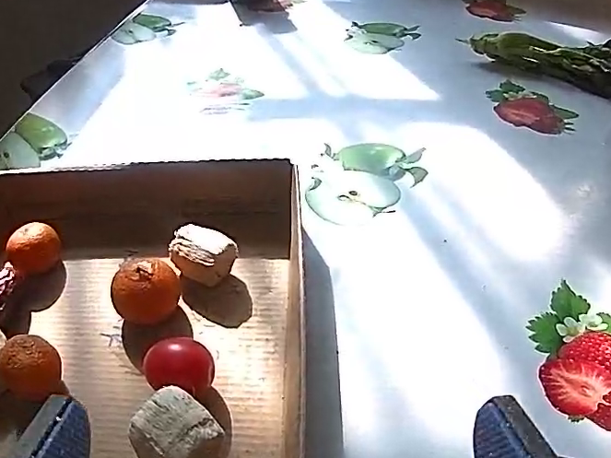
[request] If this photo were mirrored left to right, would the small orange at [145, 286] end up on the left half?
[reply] no
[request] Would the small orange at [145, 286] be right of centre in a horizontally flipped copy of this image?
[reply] yes
